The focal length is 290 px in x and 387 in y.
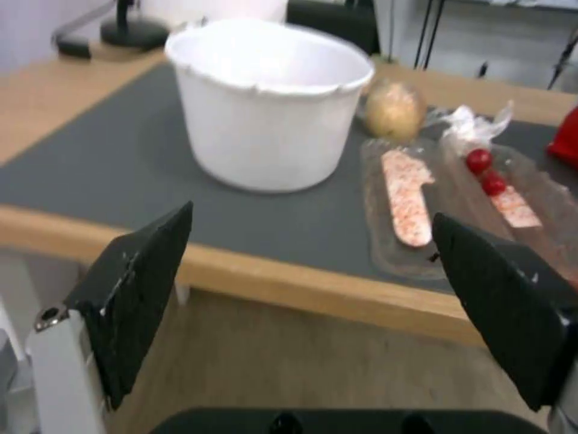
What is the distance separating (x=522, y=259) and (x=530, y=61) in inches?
146.23

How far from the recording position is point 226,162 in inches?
11.58

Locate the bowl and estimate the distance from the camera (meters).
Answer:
(268, 102), 0.253 meters

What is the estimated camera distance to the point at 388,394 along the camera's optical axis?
1011 mm

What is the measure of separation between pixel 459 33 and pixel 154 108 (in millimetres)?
3153

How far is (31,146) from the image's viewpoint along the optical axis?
33.2 cm

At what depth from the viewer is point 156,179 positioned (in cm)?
31.2

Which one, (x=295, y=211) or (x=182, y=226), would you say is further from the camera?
(x=295, y=211)

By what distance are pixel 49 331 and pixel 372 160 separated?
37.2cm

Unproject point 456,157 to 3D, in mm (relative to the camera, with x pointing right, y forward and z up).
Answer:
(223, 385, 59)

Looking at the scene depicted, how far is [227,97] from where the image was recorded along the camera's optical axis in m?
0.255

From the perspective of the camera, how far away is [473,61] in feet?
9.314

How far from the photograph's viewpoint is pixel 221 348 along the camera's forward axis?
1.065 m

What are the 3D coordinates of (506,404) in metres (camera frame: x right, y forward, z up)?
(0.781, 1.030, -0.500)

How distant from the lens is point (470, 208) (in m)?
0.316

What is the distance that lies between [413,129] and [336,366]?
0.812 m

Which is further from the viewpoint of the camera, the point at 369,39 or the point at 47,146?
the point at 369,39

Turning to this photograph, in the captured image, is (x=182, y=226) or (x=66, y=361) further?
(x=182, y=226)
